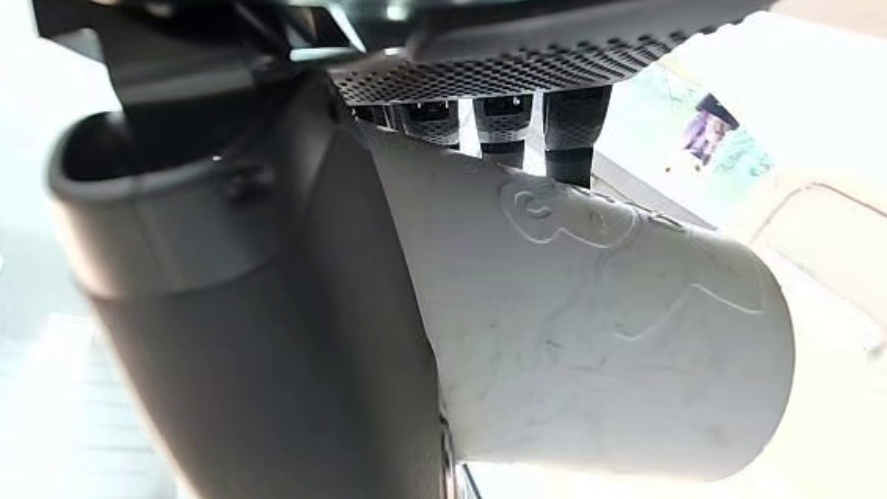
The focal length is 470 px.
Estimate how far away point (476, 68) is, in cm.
7.5
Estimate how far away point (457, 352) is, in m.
0.073
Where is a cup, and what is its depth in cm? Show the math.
Position in the image: (605, 336)
Opposite edges: (517, 462), (597, 195)
Span in the image = sqrt((597 - 517)^2 + (462 - 195)^2) = 279 px
Actual span: about 4.8 cm
Distance = focal length * actual span / span in the image = 470 * 4.8 / 279 = 8.1 cm
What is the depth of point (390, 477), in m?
0.062
